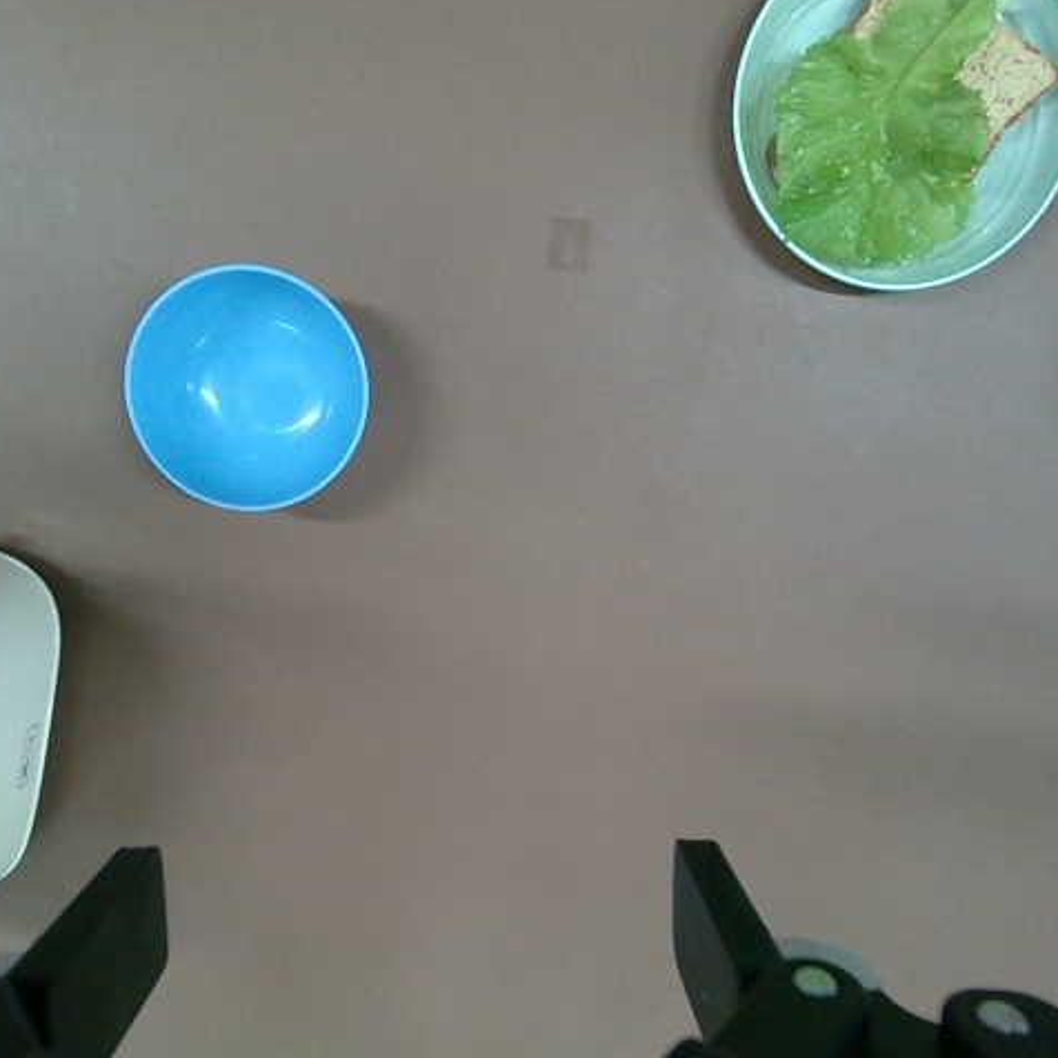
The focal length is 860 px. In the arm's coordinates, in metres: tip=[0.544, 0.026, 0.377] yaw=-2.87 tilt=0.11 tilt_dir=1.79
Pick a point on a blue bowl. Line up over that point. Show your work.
Blue bowl: pixel (245, 370)
Going straight down, the gripper lands at: (465, 515)
Error right in the picture ≈ -0.130 m
Error up in the picture ≈ 0.092 m
Picture right, in the arm's axes = (cos(yaw), sin(yaw)) = (cos(-2.87), sin(-2.87)) = (-0.963, -0.268)
Picture up, in the arm's axes = (-sin(yaw), cos(yaw)) = (0.268, -0.963)
Move = error right × picture right + error up × picture up = -0.130 × (-0.963, -0.268) + 0.092 × (0.268, -0.963) = (0.150, -0.054) m
New position = tip + move = (0.544, 0.026) + (0.150, -0.054) = (0.694, -0.028) m
Distance to move = √(0.150² + (-0.054)²) = 0.159 m
Lined up before moving (within 0.02 m)? 0.159 ≥ 0.02, so no
